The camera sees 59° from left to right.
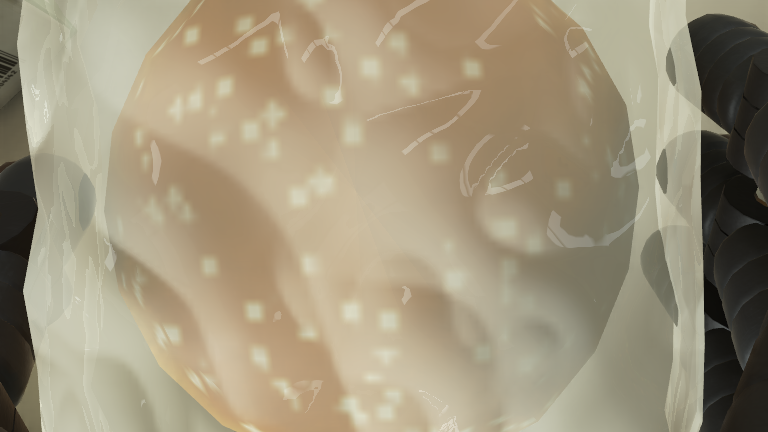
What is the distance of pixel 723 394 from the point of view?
11.0 centimetres

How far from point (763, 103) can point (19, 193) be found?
0.121m

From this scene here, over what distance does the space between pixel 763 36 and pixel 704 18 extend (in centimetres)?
1.1

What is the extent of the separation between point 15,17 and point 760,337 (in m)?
0.192

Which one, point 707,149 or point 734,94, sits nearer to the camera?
point 734,94

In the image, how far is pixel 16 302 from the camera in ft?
0.336

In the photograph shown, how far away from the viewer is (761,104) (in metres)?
0.097

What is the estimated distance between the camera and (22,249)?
110 mm

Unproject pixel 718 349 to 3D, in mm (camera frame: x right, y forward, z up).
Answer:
(58, 116, -23)

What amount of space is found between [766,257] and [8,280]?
0.375 ft

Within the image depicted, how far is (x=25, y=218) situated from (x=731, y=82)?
0.116 meters

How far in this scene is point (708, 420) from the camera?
0.109 meters

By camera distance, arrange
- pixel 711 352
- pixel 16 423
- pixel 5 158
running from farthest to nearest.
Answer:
pixel 5 158
pixel 711 352
pixel 16 423

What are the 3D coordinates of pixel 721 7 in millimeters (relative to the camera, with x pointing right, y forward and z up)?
(103, 206, 64)

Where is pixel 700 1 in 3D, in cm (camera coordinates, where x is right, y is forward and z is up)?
(9.7, 20.6, 6.6)

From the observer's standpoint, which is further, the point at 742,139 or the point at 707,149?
the point at 707,149

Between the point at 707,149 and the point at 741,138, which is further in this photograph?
the point at 707,149

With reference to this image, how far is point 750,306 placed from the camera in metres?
0.096

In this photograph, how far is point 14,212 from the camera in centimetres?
11.4

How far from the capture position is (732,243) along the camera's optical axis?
106 mm

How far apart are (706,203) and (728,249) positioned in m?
0.013

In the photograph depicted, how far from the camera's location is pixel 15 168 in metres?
0.127

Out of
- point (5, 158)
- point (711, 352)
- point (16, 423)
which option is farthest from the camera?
point (5, 158)
